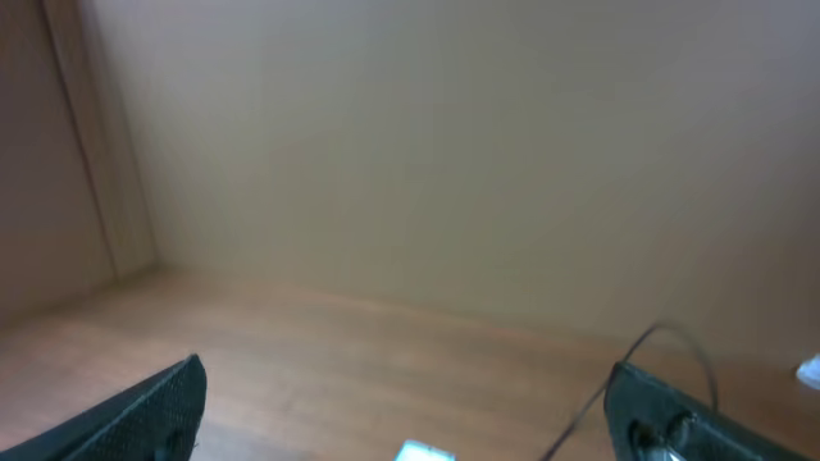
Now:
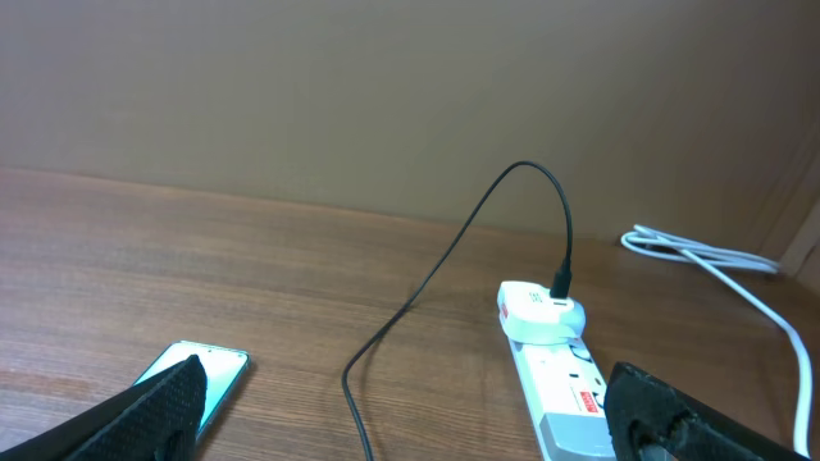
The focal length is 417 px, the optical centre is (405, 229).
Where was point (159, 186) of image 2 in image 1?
[372, 300]
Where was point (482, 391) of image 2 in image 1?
out of view
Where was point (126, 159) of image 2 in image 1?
[351, 281]
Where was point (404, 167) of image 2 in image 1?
[563, 295]
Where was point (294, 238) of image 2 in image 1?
[475, 356]
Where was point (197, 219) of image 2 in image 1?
[403, 334]
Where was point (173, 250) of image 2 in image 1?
[392, 362]
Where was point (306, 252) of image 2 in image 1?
[486, 370]
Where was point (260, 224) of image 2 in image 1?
[448, 340]
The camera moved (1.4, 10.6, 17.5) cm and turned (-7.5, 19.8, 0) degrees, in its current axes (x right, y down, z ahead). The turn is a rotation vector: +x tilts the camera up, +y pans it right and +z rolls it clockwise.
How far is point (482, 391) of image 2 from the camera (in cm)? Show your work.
Match in image 1: out of view, so can't triangulate
Depth ≈ 33.5 cm
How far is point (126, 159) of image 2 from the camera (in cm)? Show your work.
Match in image 1: (351, 281)
Lens distortion: small
With the camera's turn undone = (351, 281) rotated by (7.5, -19.8, 0) degrees = (192, 228)
Parallax in y = 228 - 159 = 69 px
Pixels from centre = 228 - 229 = -1 px
Depth = (focal length * move down - pixels from centre * move ahead) / parallax = (417 * 10.6 - (-1) * 17.5) / 69 = (4420.2 - (-17.5)) / 69 = 4437.7 / 69 = 64.3 cm
